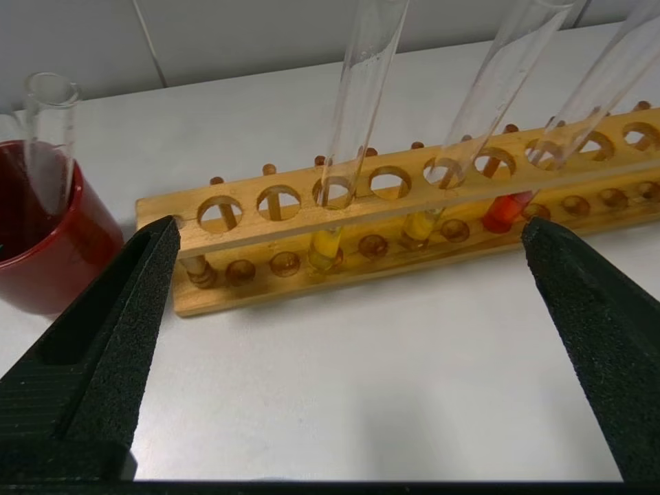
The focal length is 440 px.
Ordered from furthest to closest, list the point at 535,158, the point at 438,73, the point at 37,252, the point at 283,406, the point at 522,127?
the point at 438,73 > the point at 522,127 > the point at 283,406 > the point at 535,158 > the point at 37,252

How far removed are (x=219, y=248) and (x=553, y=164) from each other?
18.4 cm

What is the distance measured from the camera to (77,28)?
0.331 m

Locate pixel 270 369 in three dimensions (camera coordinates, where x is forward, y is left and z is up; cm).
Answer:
(27.2, 3.7, -7.5)

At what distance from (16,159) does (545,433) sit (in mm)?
342

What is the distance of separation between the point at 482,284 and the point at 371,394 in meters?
0.107

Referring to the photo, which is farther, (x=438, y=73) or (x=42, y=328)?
(x=438, y=73)

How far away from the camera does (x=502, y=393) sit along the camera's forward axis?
0.888ft

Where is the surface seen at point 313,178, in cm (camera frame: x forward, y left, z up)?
(23.2, 0.9, 3.6)

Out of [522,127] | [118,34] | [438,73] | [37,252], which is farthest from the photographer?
[438,73]

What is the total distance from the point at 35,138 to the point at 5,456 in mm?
158

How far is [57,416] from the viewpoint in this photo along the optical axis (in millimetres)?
64

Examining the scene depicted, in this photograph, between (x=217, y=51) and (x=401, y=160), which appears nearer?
(x=401, y=160)

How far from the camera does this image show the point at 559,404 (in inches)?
10.56

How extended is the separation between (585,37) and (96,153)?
18.28 inches

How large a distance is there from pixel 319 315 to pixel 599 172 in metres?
0.183

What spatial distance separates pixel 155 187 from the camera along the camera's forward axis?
1.105 feet

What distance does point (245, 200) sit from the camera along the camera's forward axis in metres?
0.224

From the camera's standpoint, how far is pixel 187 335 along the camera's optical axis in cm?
28.1

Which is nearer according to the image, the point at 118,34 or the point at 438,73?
the point at 118,34

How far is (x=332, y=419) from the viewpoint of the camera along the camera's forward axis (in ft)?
0.853

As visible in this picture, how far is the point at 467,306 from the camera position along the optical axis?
0.296 m

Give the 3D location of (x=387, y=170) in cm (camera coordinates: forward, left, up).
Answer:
(24.0, -3.1, 4.2)
